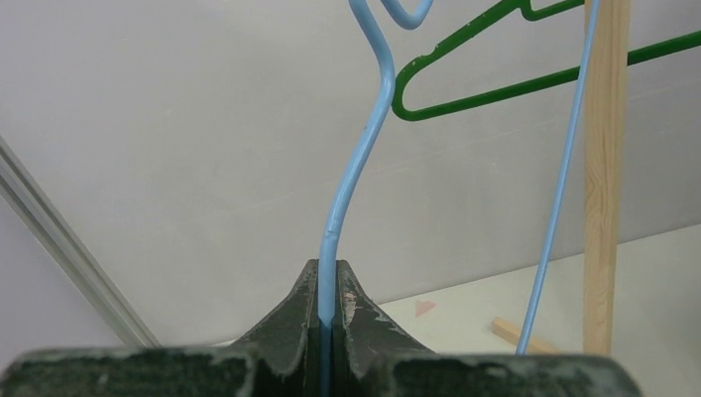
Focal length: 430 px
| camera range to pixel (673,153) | 602 millimeters |
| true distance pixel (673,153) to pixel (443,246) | 335 millimeters |
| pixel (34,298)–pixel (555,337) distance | 682 millimeters |
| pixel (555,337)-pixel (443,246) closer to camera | pixel (555,337) |
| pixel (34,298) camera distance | 533 millimeters |
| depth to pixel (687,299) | 557 millimeters |
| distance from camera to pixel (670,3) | 507 millimeters |
